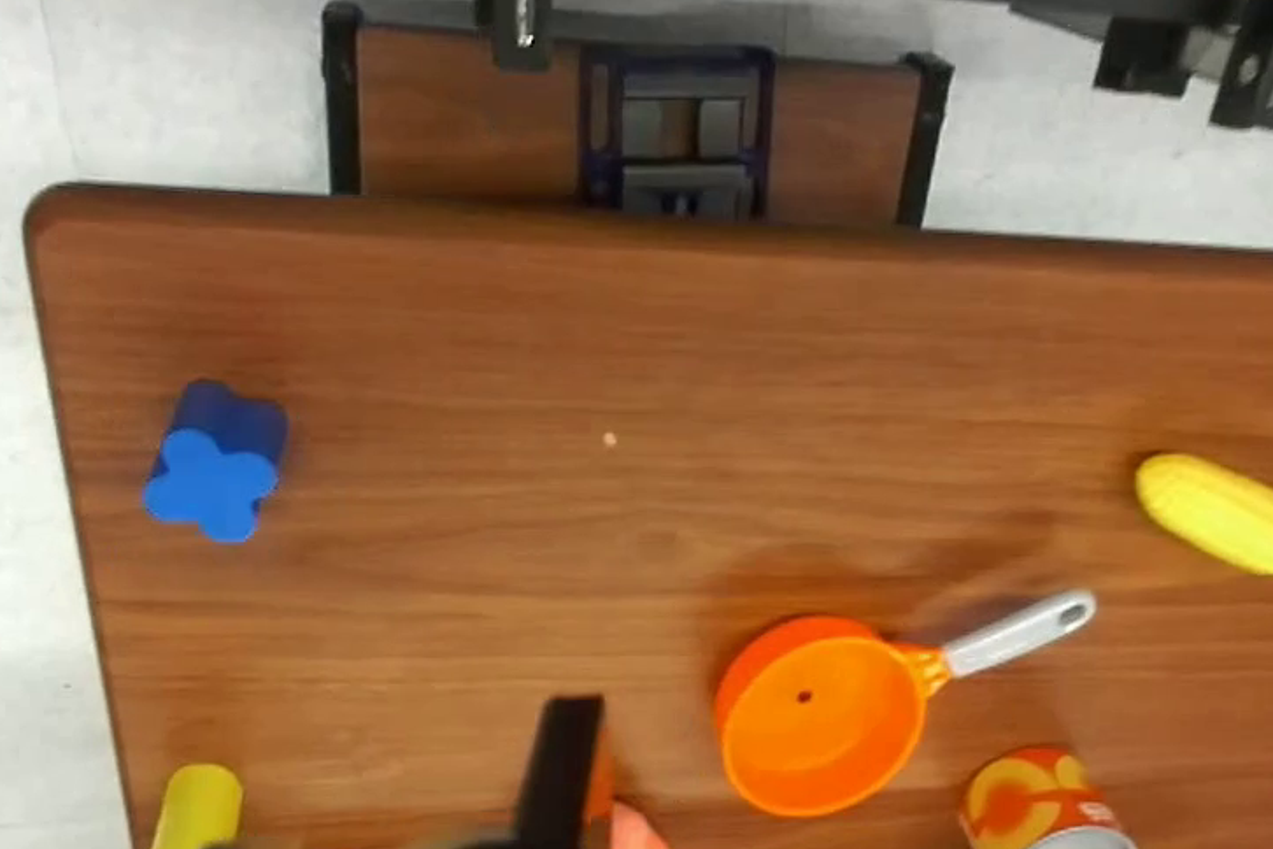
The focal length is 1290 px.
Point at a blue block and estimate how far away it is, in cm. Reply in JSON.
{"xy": [214, 462], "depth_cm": 41.2}
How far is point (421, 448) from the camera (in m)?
0.465
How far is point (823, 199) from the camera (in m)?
1.038
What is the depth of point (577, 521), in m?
0.492
